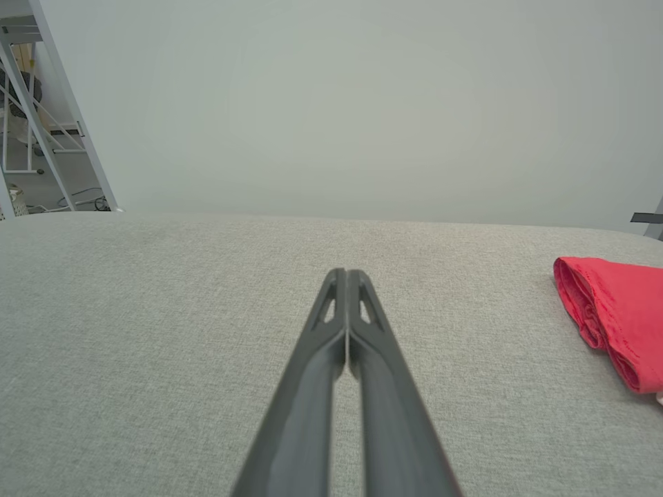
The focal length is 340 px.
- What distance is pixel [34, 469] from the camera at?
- 0.204 meters
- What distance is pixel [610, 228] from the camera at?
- 0.642 meters
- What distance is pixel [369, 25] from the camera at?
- 0.543 meters
